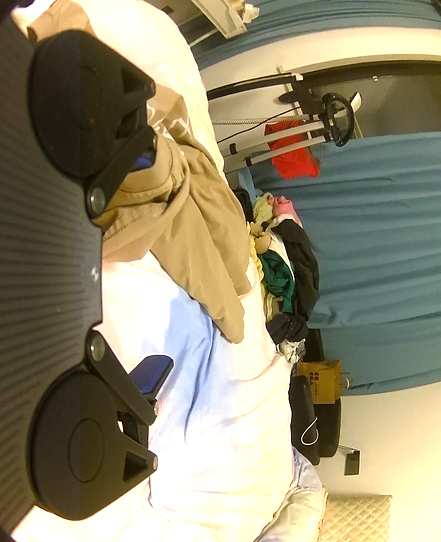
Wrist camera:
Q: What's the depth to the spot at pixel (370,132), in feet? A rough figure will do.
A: 4
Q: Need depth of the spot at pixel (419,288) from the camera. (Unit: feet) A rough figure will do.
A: 4
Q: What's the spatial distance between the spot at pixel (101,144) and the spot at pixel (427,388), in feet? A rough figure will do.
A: 7
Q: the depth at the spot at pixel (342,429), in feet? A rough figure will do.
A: 4
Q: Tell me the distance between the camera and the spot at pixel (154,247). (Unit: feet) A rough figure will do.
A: 1
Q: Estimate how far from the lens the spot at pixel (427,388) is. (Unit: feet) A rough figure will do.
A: 4
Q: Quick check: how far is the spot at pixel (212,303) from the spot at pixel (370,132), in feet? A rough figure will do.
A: 6
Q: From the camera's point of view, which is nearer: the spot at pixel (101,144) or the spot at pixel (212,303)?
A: spot at pixel (101,144)
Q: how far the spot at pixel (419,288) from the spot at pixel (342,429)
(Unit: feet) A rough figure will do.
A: 3
